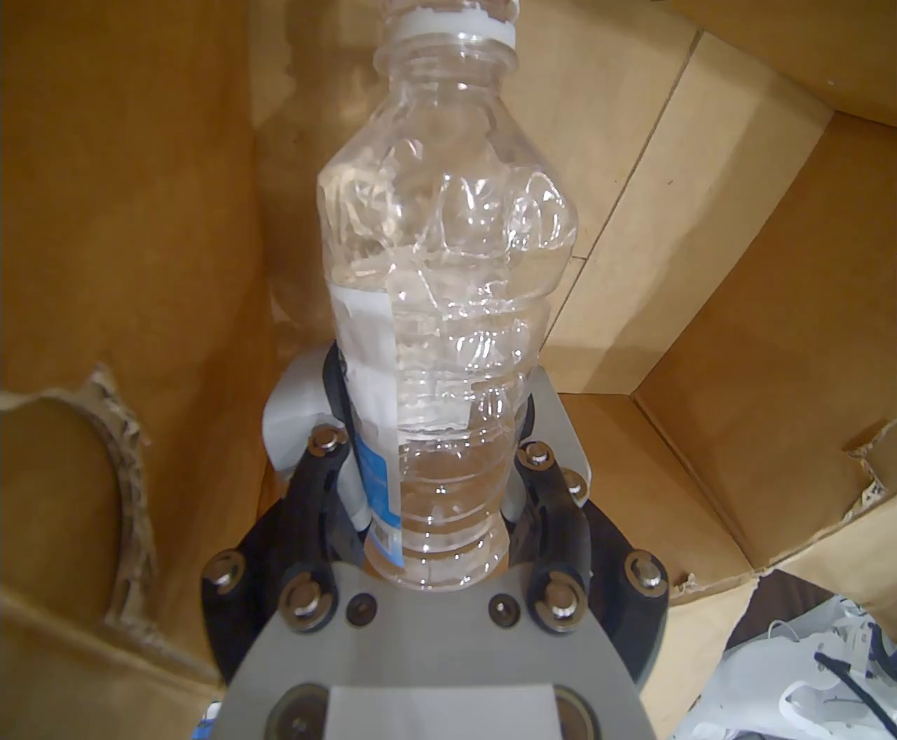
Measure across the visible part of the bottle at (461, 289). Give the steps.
Actual size ~ 5.4 cm
Endpoints: (331, 303), (559, 280)
Size in pixels = sqrt((559 - 331)**2 + (303 - 280)**2) = 229 px
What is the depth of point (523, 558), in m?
0.075
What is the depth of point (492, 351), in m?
0.080
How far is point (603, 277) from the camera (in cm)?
21.3
